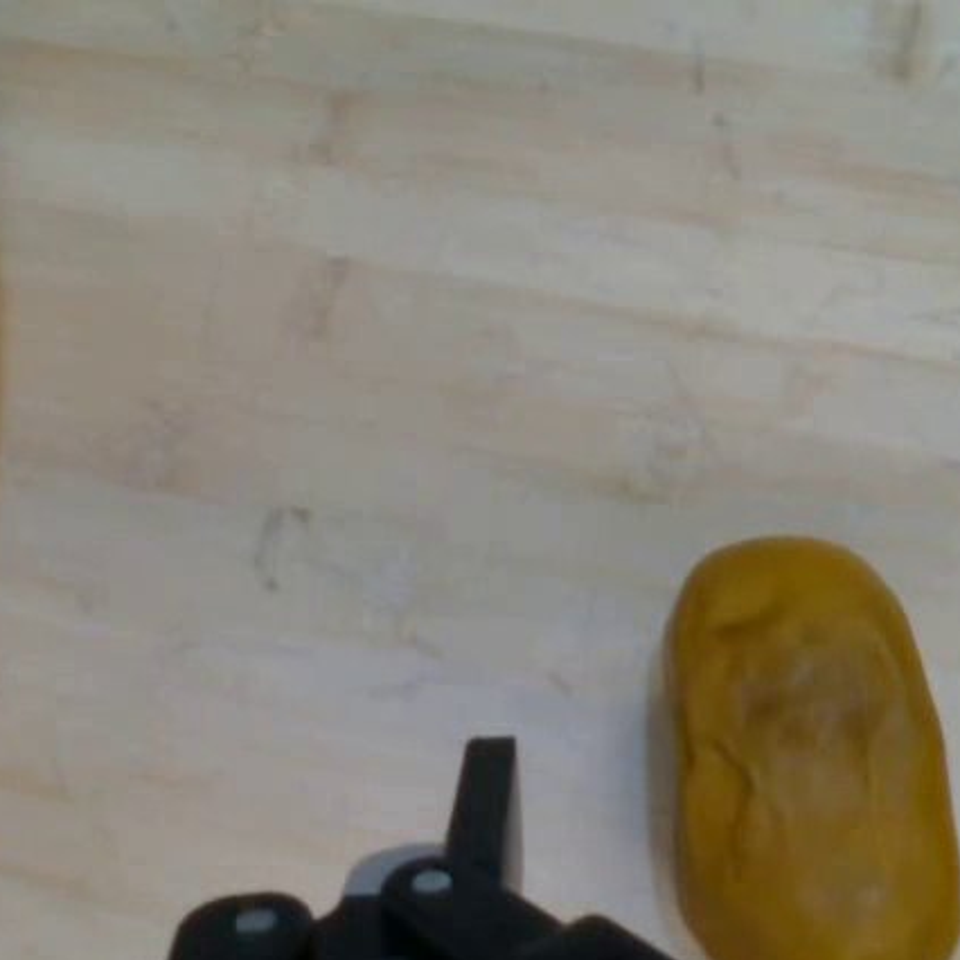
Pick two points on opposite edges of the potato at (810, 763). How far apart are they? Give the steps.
Physical size: about 4.9 cm
Opposite edges: (675, 775), (944, 753)
Apparent size = sqrt((944 - 675)^2 + (775 - 753)^2) = 270 px
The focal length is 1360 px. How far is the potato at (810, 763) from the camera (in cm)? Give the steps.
Depth = focal length * physical size / apparent size = 1360 * 4.9 / 270 = 24.7 cm
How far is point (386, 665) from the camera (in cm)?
32.6
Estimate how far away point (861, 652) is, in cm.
24.9
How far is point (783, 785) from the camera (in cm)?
24.0
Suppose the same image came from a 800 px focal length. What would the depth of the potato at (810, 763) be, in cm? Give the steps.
Depth = focal length * physical size / apparent size = 800 * 4.9 / 270 = 14.5 cm
